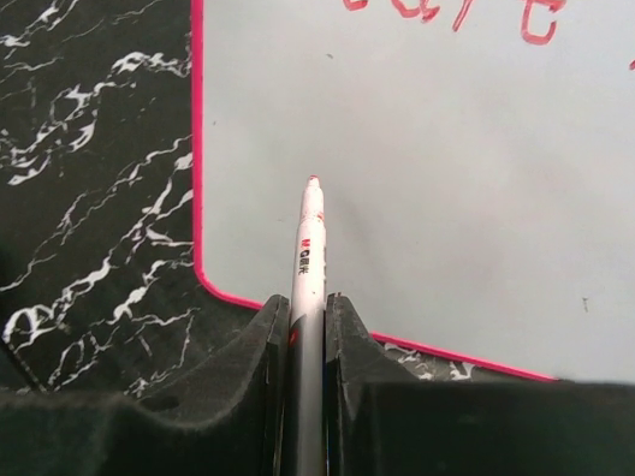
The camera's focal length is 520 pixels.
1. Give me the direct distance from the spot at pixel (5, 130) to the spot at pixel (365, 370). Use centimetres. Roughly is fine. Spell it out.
forty-four centimetres
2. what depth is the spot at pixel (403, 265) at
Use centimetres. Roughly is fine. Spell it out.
thirty centimetres
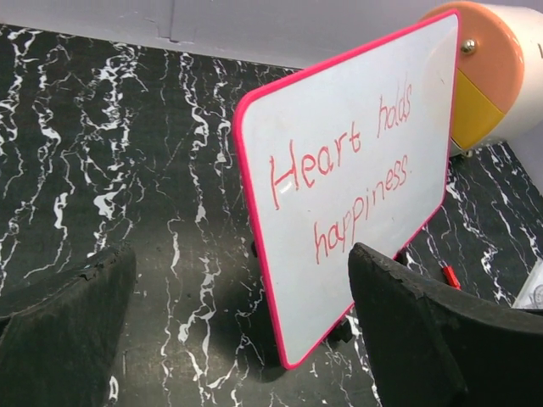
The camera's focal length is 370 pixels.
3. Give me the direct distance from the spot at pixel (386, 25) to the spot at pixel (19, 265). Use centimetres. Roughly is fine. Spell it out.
seventy-seven centimetres
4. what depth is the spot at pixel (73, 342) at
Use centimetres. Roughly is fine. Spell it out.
nine centimetres
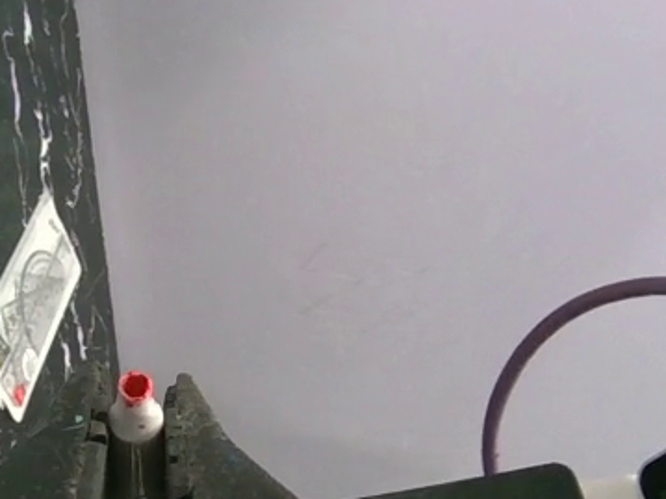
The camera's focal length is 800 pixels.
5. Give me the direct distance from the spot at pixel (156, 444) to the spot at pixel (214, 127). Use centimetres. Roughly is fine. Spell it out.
sixty-six centimetres
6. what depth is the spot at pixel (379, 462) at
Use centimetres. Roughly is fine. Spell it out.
seventy-six centimetres
